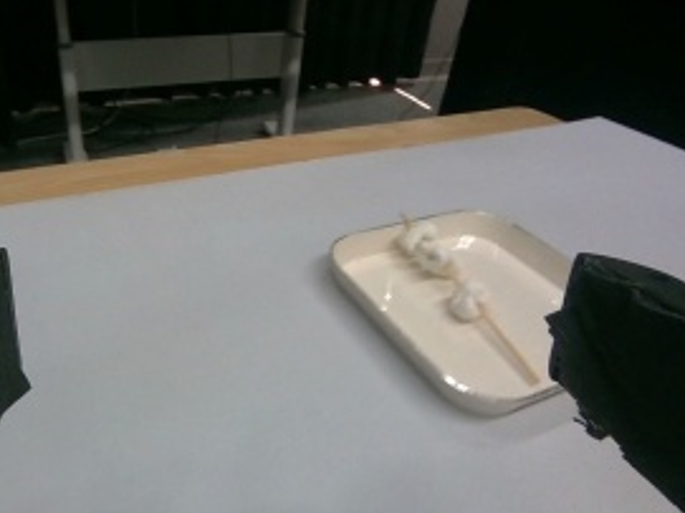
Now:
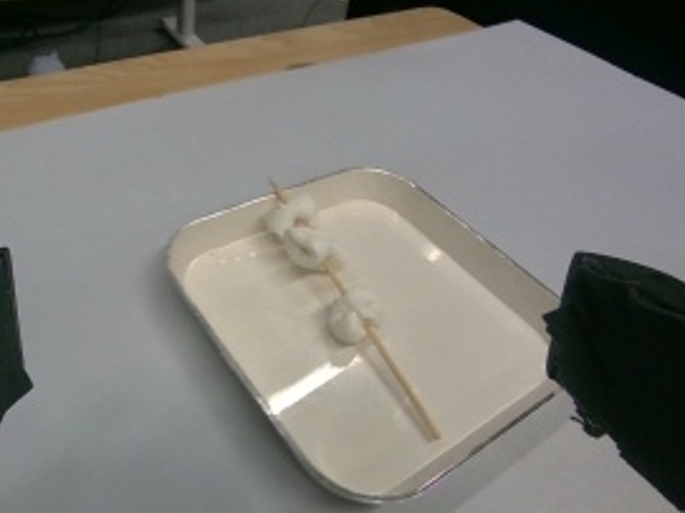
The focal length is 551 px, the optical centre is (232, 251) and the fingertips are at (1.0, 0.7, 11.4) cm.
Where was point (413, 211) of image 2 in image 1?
[511, 243]
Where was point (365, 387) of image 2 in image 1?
[480, 348]
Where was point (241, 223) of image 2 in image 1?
[379, 242]
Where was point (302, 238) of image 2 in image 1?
[429, 248]
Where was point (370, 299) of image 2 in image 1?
[482, 289]
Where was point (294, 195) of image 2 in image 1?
[420, 223]
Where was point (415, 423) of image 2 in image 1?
[520, 373]
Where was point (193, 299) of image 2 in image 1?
[356, 282]
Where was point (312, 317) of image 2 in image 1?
[437, 304]
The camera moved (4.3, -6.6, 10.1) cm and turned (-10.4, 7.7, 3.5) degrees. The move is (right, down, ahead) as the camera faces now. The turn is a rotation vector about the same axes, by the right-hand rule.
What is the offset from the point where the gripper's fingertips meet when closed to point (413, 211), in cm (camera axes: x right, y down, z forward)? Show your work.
In image 1: (511, 243)
Lens distortion: small
Without the rotation = (511, 243) rotated by (10.4, -7.7, -3.5) degrees = (424, 130)
Shift in y = 130 − 211 = -81 px
Pixels from centre = 130 − 251 = -121 px
Depth = (focal length × move down − pixels from centre × move ahead) ÷ shift = (551 × (-6.6) − (-121) × 10.1) ÷ (-81) = (-3636.6 − (-1222.1)) ÷ (-81) = -2414.5 ÷ (-81) = 29.8 cm
Right of the camera = (x − centre x) × depth ÷ focal length = (413 − 232) × 29.8 ÷ 551 = 9.8 cm
Down from the camera = (y − centre y) × depth ÷ focal length = (211 − 251) × 29.8 ÷ 551 = -2.2 cm
Offset = (right, down, depth) − fingertips = (9.8, -2.2, 29.8) − (1.0, 0.7, 11.4) = (8.8, -2.9, 18.4) cm
If I closed now, would that point be between the fingertips? no
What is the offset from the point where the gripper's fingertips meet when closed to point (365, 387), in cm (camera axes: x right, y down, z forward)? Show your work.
In image 1: (480, 348)
Lens distortion: small
Without the rotation = (480, 348) rotated by (10.4, -7.7, -3.5) degrees = (395, 233)
Shift in y = 233 − 387 = -154 px
Pixels from centre = 233 − 251 = -18 px
Depth = (focal length × move down − pixels from centre × move ahead) ÷ shift = (551 × (-6.6) − (-18) × 10.1) ÷ (-154) = (-3636.6 − (-181.8)) ÷ (-154) = -3454.8 ÷ (-154) = 22.4 cm
Right of the camera = (x − centre x) × depth ÷ focal length = (365 − 232) × 22.4 ÷ 551 = 5.4 cm
Down from the camera = (y − centre y) × depth ÷ focal length = (387 − 251) × 22.4 ÷ 551 = 5.5 cm
Offset = (right, down, depth) − fingertips = (5.4, 5.5, 22.4) − (1.0, 0.7, 11.4) = (4.4, 4.8, 11.0) cm
If I closed now, would that point be between the fingertips? no
